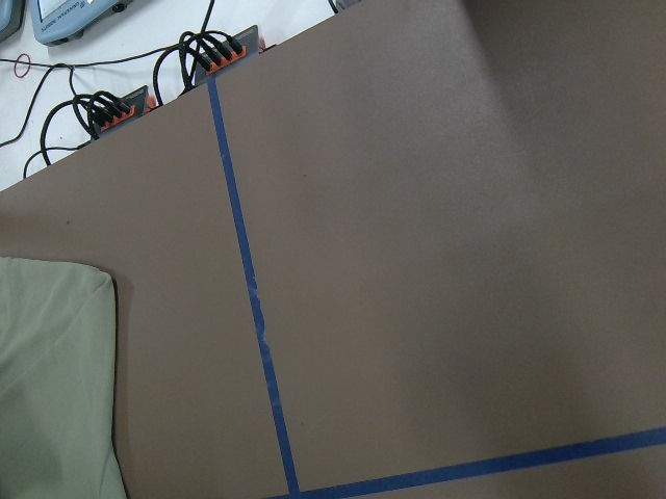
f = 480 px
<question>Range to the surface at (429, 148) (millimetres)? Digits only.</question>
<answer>392</answer>
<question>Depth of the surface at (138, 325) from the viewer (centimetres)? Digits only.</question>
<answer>48.0</answer>
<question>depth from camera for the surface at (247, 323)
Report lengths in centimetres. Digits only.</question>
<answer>43.4</answer>
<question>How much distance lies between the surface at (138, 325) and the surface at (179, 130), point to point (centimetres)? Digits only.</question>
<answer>20.2</answer>
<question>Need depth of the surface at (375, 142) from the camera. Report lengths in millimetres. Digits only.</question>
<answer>411</answer>
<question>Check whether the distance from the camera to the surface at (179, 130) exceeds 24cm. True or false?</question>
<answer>true</answer>
